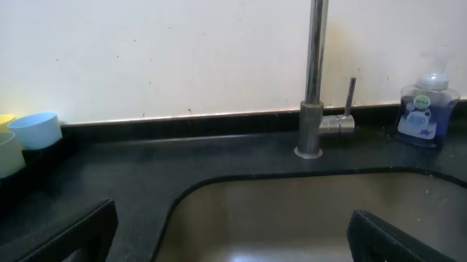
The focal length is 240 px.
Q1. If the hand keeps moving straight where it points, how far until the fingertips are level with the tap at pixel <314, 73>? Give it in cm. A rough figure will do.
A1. 30 centimetres

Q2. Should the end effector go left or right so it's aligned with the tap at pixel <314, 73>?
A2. Right

